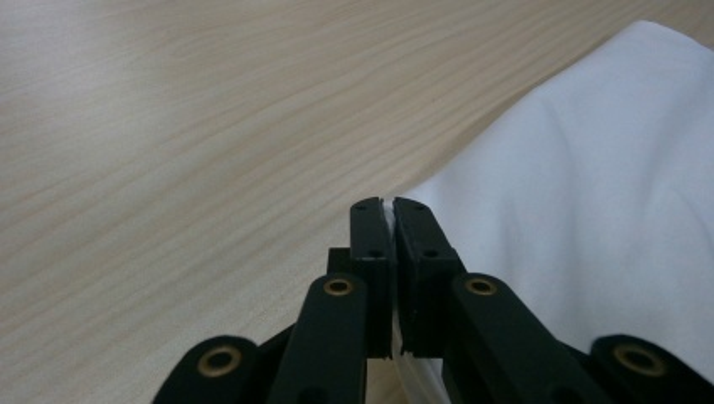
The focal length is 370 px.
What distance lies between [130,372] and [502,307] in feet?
0.415

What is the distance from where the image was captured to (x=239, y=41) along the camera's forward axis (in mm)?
222

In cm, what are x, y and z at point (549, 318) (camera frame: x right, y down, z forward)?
(7.2, 4.4, 13.6)

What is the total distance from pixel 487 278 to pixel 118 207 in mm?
153

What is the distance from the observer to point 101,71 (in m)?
0.194

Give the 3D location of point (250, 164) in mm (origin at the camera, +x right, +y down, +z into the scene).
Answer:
(-52, -18, 176)

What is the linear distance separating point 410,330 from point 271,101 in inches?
6.15

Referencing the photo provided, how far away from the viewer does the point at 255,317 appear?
140mm

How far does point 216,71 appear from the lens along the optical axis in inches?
8.09

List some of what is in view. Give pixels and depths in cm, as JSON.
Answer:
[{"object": "white cloth", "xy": [591, 209], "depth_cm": 17.8}]

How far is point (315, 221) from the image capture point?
16.5 centimetres

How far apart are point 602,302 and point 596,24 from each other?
252 mm

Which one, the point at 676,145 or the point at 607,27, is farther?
the point at 607,27

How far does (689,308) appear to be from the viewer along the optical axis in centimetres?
15.9

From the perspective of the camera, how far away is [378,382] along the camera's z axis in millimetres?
128

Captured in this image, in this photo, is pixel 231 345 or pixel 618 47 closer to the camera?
pixel 231 345

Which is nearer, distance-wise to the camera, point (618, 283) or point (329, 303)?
point (329, 303)

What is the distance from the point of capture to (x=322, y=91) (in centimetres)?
20.9
